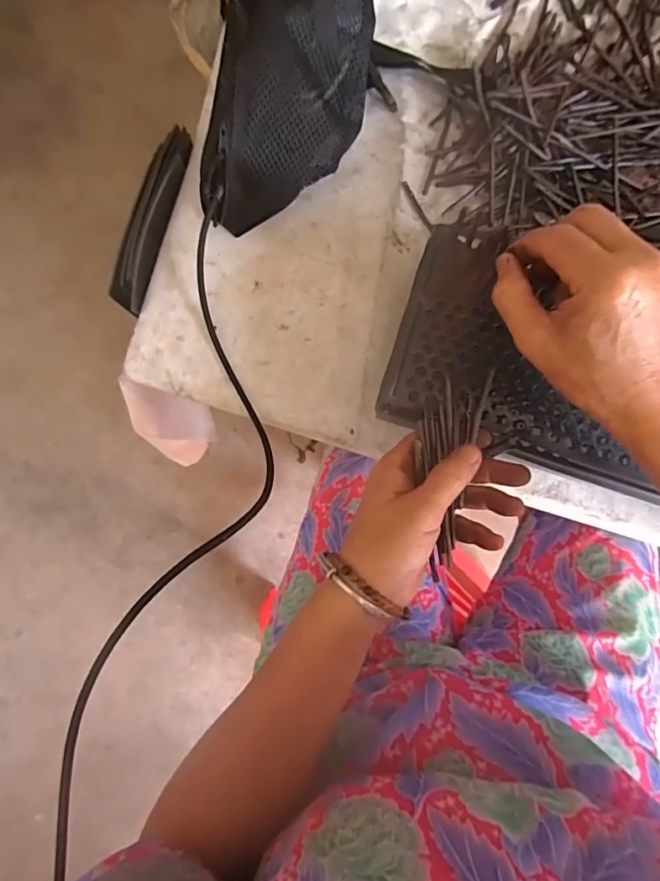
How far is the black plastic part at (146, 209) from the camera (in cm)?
42.1
